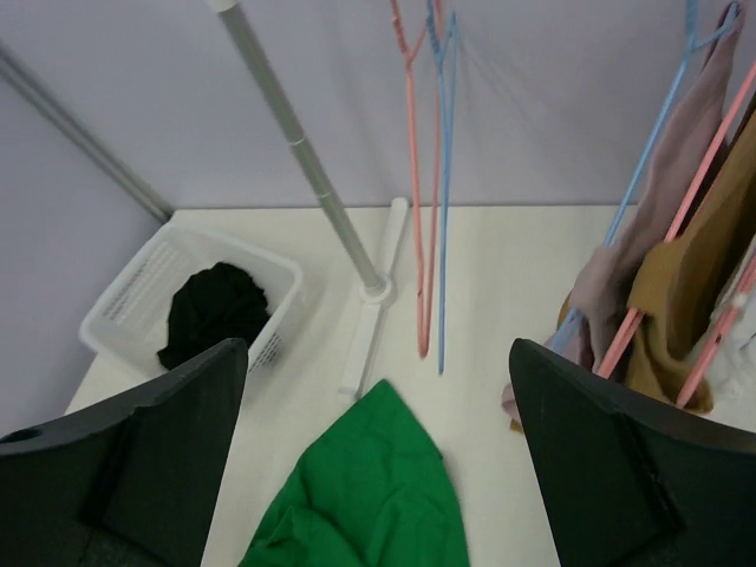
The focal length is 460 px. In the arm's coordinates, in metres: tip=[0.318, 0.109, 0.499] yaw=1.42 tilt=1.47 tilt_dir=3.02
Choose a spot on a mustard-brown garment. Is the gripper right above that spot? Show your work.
Mustard-brown garment: pixel (683, 272)
Going straight down, the gripper lands at: (502, 528)
Gap right in the picture ≈ 0.159 m
Gap up in the picture ≈ 0.107 m
Picture right, in the arm's axes = (cos(yaw), sin(yaw)) = (cos(1.42), sin(1.42)) = (0.150, 0.989)
Picture up, in the arm's axes = (-sin(yaw), cos(yaw)) = (-0.989, 0.150)
Move = gap right × picture right + gap up × picture up = 0.159 × (0.150, 0.989) + 0.107 × (-0.989, 0.150) = (-0.082, 0.173) m
Goal = tip + move = (0.318, 0.109) + (-0.082, 0.173) = (0.236, 0.282) m
Distance to move = √((-0.082)² + 0.173²) = 0.191 m
Lined up (within 0.02 m)? 0.191 ≥ 0.02, so no
